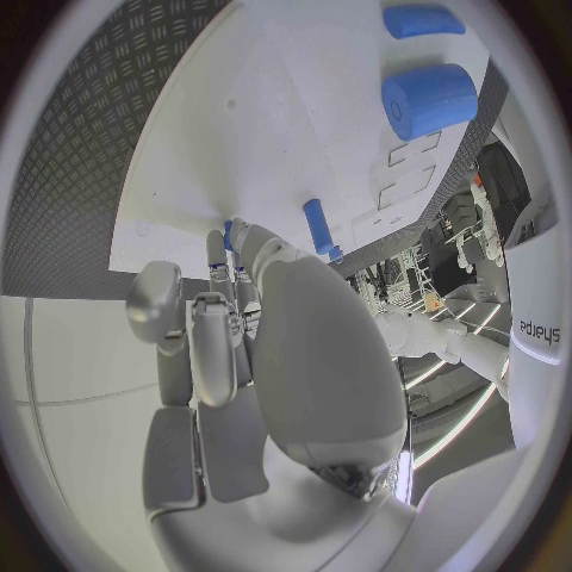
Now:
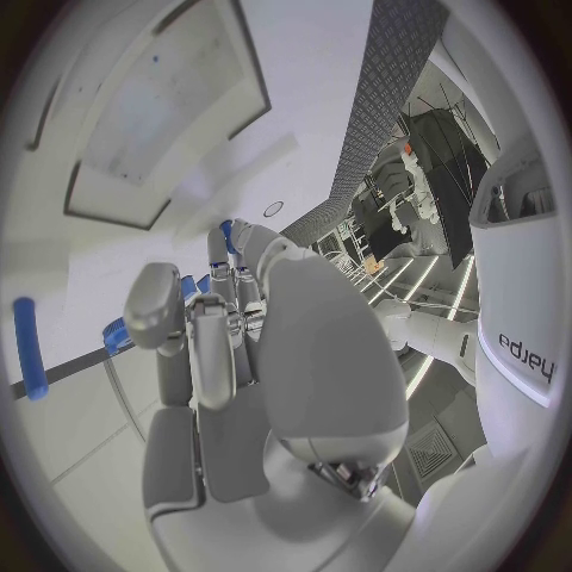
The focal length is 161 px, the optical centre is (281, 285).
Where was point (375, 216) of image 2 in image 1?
[442, 248]
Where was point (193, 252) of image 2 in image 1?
[357, 226]
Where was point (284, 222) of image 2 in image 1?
[392, 228]
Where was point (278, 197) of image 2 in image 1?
[402, 210]
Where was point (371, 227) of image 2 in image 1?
[436, 259]
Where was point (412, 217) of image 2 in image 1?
[479, 256]
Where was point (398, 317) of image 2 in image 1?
[457, 332]
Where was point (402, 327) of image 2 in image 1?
[459, 341]
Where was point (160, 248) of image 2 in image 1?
[353, 215]
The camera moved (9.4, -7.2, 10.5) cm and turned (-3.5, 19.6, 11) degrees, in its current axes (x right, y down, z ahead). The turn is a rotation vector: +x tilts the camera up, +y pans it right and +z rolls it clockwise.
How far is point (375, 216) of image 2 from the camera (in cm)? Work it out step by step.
In image 1: (442, 248)
Lens distortion: too large to triangulate
Estimated depth ≈ 223.5 cm
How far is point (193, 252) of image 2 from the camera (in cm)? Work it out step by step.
In image 1: (357, 226)
Lens distortion: too large to triangulate
Estimated depth ≈ 12.6 cm
